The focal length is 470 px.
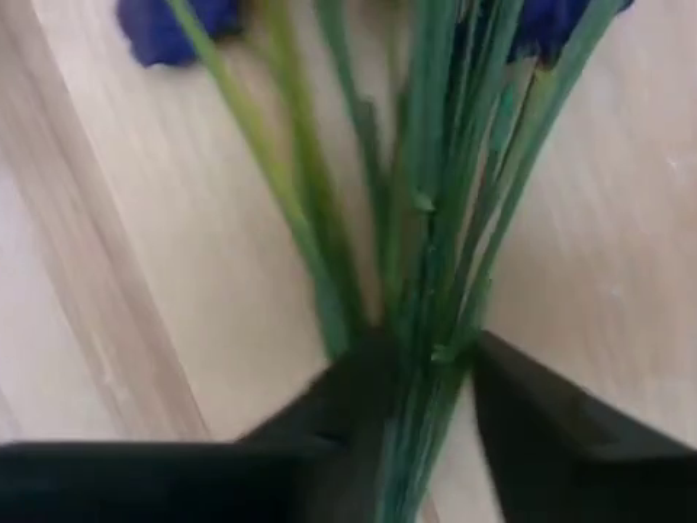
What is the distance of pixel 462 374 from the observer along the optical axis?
0.098 metres

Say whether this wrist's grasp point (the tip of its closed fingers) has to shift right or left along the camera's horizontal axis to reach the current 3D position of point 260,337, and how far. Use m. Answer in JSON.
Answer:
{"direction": "left", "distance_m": 0.039}

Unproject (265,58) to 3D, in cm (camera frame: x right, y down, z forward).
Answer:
(-1.6, -3.9, 9.3)

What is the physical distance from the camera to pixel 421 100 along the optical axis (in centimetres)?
8.6

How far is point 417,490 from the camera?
103mm

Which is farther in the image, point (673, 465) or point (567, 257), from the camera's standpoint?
point (567, 257)

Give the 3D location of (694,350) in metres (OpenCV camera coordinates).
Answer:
(0.077, 0.020, 0.098)

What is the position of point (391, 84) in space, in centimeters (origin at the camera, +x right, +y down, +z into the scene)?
(0.8, -3.4, 9.0)

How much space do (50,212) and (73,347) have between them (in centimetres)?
3.1

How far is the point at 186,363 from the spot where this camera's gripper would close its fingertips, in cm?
5.7

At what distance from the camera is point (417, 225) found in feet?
0.298

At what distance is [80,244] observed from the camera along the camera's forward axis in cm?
10.7

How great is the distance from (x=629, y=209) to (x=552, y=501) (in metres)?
0.061

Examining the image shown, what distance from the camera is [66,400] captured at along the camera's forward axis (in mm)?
115

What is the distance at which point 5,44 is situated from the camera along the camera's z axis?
10.1 centimetres

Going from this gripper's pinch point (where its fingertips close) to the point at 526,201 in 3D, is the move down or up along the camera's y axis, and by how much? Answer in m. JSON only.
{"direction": "up", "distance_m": 0.031}

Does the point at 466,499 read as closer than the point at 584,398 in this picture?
No

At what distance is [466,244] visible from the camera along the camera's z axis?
92 mm

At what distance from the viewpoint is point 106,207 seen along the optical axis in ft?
0.345

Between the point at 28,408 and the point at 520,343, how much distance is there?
116mm

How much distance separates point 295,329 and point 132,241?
0.041m

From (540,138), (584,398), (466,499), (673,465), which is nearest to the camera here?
(673,465)

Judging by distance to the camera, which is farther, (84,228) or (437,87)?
(84,228)

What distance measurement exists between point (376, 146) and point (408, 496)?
0.077 metres

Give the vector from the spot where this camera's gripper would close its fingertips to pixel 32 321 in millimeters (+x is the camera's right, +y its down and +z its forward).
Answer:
(-91, -5, 4)

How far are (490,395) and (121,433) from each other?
87 mm

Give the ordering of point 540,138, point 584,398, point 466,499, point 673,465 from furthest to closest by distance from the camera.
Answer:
point 466,499
point 540,138
point 584,398
point 673,465
